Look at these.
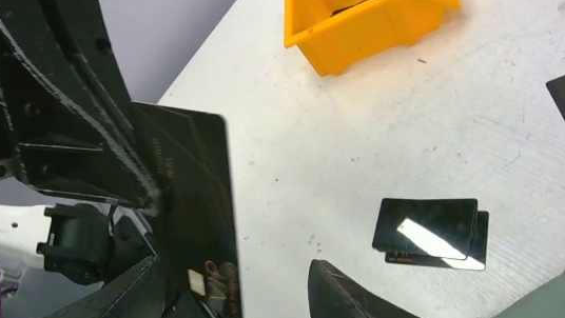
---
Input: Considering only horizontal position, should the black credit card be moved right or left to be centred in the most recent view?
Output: left
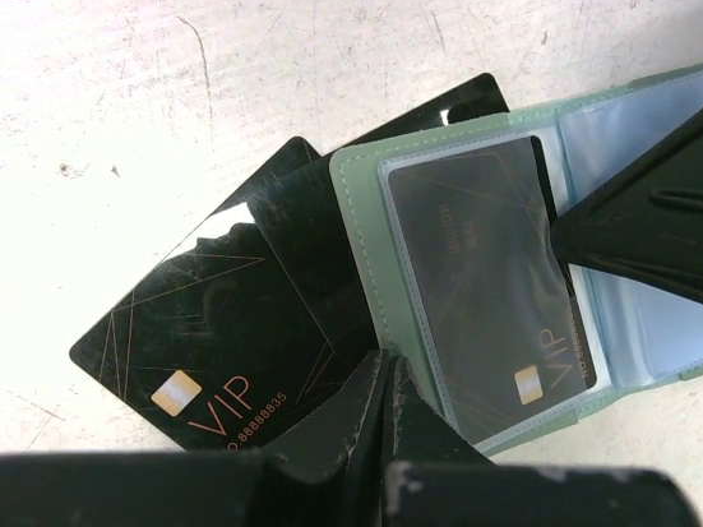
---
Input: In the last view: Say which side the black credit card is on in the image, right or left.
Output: right
